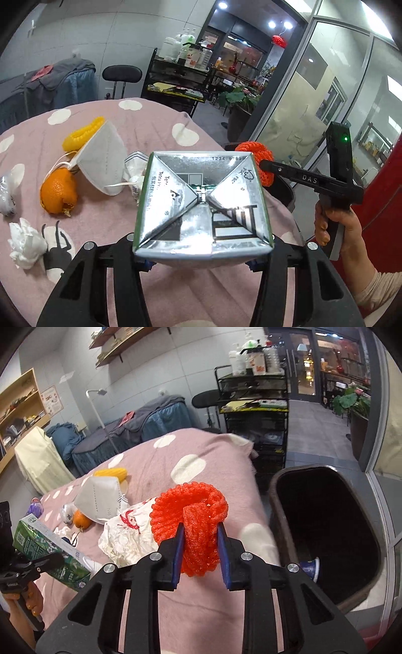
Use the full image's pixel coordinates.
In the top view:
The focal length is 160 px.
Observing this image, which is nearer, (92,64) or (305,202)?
(92,64)

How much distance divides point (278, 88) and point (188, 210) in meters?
1.79

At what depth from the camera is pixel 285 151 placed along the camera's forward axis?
6.994 feet

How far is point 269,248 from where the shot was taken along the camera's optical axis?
63 millimetres

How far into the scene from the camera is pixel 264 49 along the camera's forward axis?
3.40 metres

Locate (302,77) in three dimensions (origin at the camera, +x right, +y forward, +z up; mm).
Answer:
(1198, 1297, 1089)

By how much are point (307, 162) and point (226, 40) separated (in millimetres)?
3755

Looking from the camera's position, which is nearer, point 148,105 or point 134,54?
point 148,105

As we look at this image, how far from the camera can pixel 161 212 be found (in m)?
0.07

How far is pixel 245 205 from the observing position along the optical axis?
0.250 ft

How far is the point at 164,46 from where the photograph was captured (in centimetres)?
74.2

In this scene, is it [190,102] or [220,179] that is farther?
[190,102]

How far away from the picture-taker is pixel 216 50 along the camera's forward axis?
131.72 inches

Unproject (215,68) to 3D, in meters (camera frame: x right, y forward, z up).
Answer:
(0.371, 3.576, 2.733)

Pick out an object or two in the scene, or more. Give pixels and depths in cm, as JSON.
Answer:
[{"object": "spotted pink cloth", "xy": [151, 121], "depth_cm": 32.6}, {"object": "face mask", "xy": [101, 161], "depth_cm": 16.0}]

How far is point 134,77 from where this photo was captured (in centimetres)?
87.4

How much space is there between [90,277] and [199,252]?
2.11 inches

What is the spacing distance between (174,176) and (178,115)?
34.3 cm
